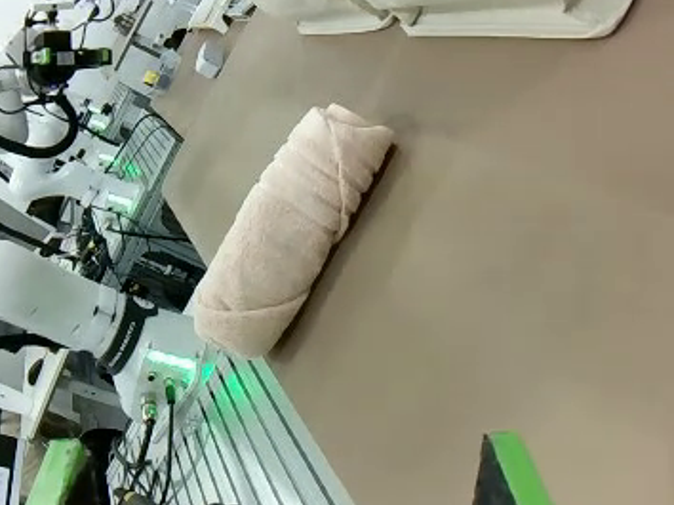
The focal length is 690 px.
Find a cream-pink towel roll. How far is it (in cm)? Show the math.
Location: (294, 214)
Endpoints: (223, 347), (350, 112)
Span in pixels = √((350 − 223)² + (347 − 112)²) = 267 px
True span ≈ 21.4 cm
Distance from the camera = focal length × true span / span in pixels = 690 × 21.4 / 267 = 55.3 cm
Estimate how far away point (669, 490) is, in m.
0.246
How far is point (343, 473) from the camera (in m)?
0.434
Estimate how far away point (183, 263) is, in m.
2.206
